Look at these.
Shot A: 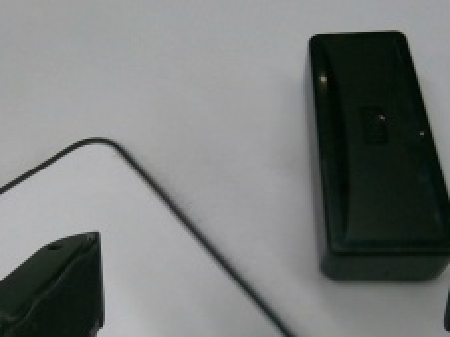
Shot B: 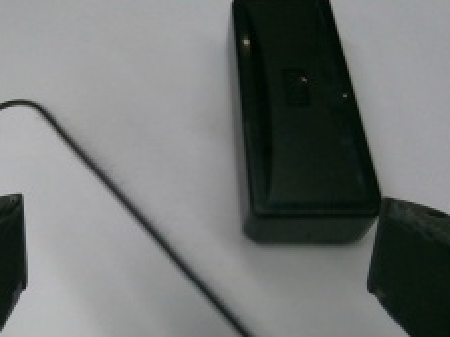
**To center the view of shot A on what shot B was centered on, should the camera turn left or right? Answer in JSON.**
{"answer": "right"}

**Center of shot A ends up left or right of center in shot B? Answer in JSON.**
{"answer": "left"}

